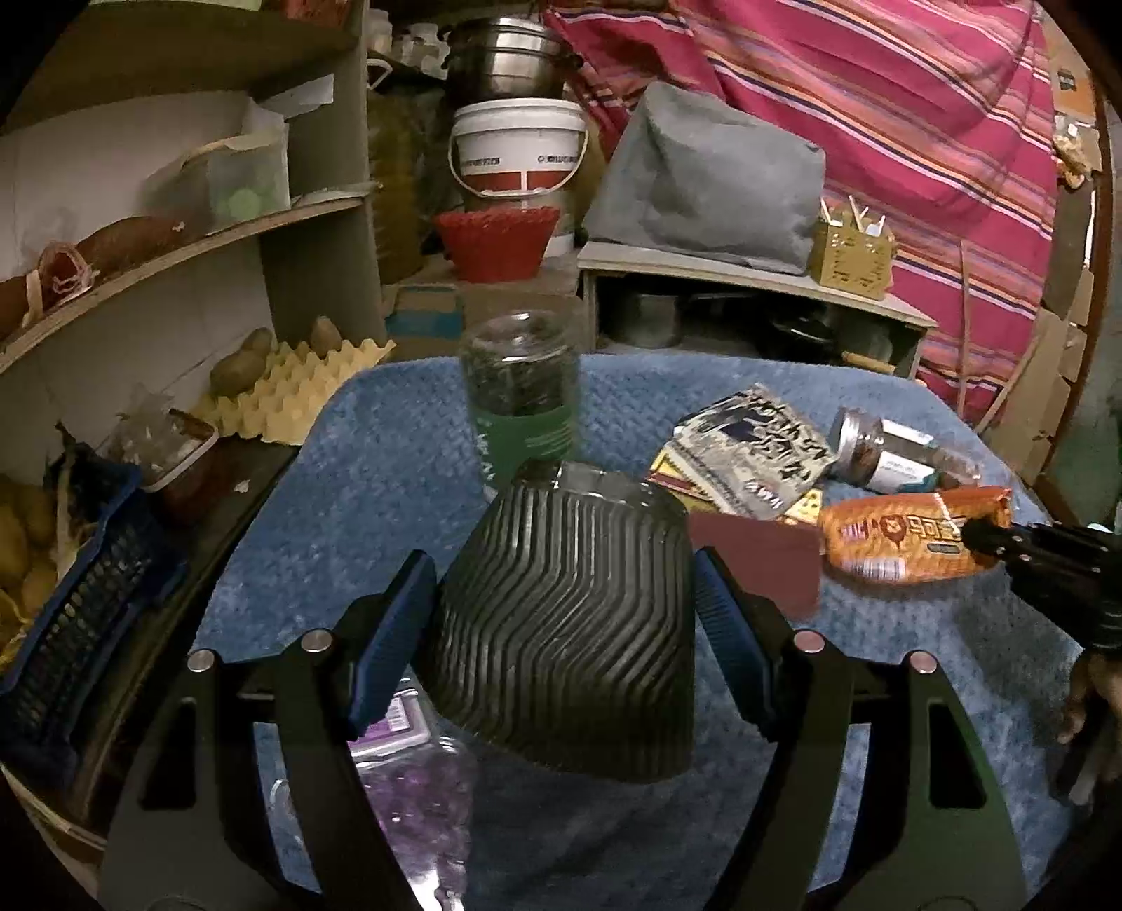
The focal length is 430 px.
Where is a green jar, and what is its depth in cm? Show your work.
Pixel: (523, 400)
Endpoints: (468, 406), (578, 389)
Size in pixels = √((578 − 468)² + (406 − 389)²) = 111 px
True size ≈ 5.2 cm
Distance from the camera = focal length × true size / size in pixels = 430 × 5.2 / 111 = 20.1 cm
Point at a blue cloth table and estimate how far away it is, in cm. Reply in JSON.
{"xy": [365, 484], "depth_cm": 29.3}
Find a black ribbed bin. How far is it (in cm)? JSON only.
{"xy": [562, 631], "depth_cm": 8.7}
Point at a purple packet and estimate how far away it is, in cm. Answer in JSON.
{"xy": [414, 778], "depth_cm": 13.3}
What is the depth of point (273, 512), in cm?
26.8
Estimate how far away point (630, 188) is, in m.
0.80
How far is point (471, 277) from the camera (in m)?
0.72
